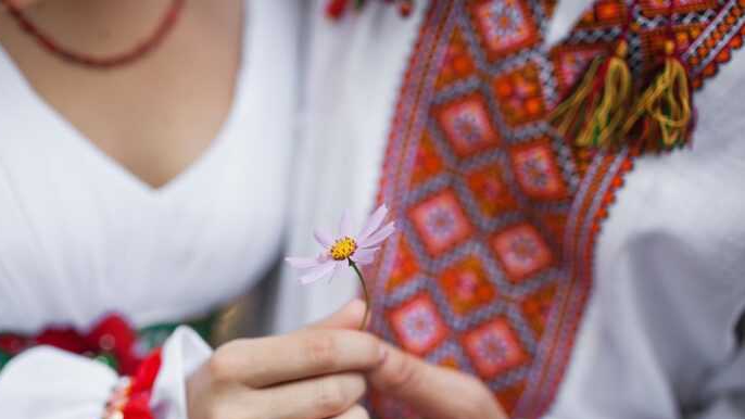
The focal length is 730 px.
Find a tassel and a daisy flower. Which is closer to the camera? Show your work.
Tassel: pixel (664, 109), depth ≈ 42.6 cm
Daisy flower: pixel (346, 250), depth ≈ 32.9 cm
Comparison: 32.9 < 42.6
Closer: daisy flower
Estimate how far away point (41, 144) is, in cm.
49.1
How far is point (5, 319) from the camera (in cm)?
52.2
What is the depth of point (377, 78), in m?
0.531
